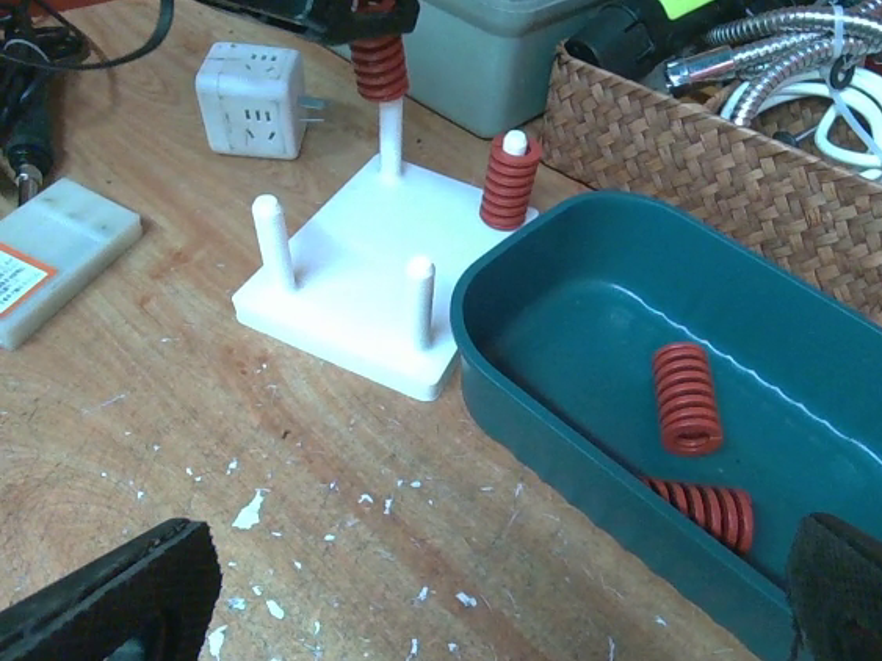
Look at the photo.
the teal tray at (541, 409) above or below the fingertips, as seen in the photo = above
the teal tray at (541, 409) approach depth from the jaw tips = 13.0 cm
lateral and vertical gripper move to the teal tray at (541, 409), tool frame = right by 1.4 cm and down by 6.1 cm
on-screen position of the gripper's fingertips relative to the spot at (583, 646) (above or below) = above
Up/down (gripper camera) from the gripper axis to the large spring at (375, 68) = up
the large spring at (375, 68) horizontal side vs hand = left
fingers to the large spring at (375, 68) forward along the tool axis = 28.4 cm
